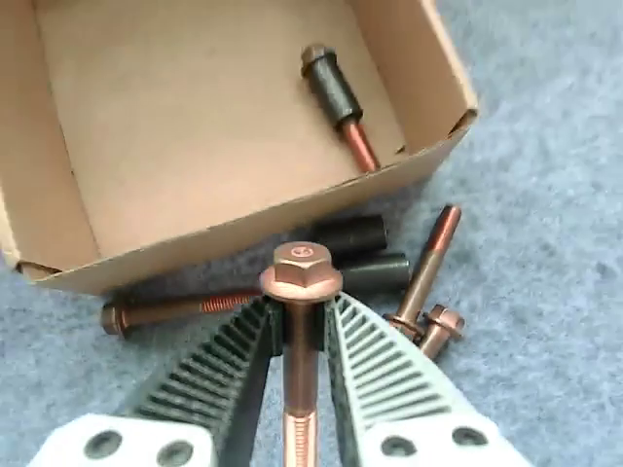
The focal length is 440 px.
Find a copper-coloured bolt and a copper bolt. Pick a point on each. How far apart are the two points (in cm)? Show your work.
Copper-coloured bolt: at (446, 323), depth ≈ 19.3 cm
Copper bolt: at (120, 316), depth ≈ 19.4 cm
Offset in the image plane ≈ 14.3 cm
Depth offset = 19.4 - 19.3 = 0.1 cm
Straight-line distance = √(offset in the image plane² + depth offset²) = √(14.3² + 0.1²) = 14.3 cm
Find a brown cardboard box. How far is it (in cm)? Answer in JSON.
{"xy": [167, 140], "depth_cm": 22.2}
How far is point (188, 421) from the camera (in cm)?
7.7
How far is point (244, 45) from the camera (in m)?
0.236
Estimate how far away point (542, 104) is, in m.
0.244
